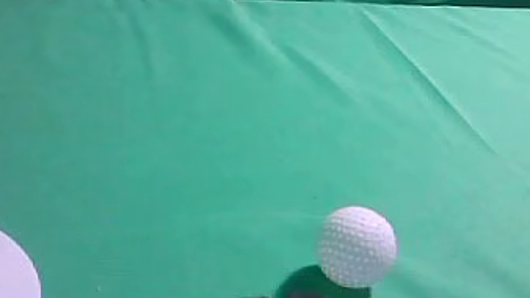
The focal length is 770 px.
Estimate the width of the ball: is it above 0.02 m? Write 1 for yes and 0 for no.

1

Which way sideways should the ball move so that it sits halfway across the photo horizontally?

left

